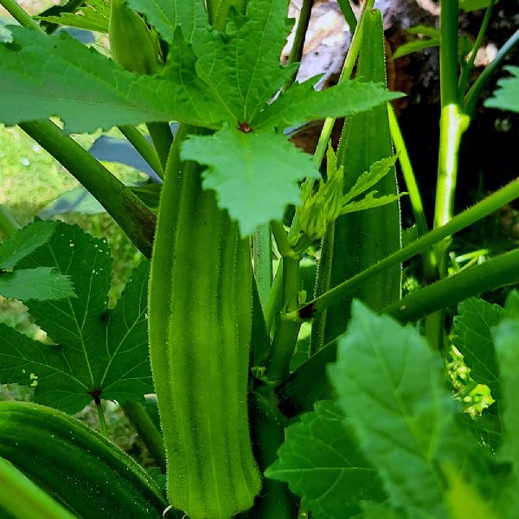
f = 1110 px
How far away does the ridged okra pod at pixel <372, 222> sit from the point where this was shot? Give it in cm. The camera is 58.7 cm from the ridged okra pod at pixel <372, 222>.
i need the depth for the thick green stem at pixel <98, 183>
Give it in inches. Estimated at 19.4 in.
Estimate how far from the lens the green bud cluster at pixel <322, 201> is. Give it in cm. 47.9 cm from the camera.
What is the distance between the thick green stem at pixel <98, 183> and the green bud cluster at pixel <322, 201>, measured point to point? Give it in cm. Best guess: 10.0 cm.
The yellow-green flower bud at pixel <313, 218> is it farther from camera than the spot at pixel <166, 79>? yes
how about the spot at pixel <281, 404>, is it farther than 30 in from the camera no
